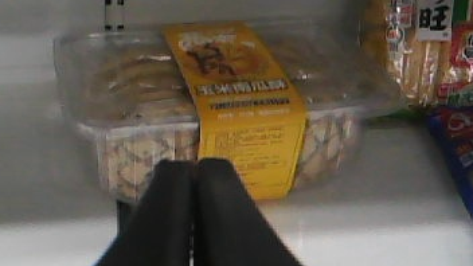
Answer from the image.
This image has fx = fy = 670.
how long is the thing, the yellow label
Answer in cm. Number only.
Answer:
14.4
What is the distance between the camera and the yellow label (cm)? Number only.
Answer:
43.6
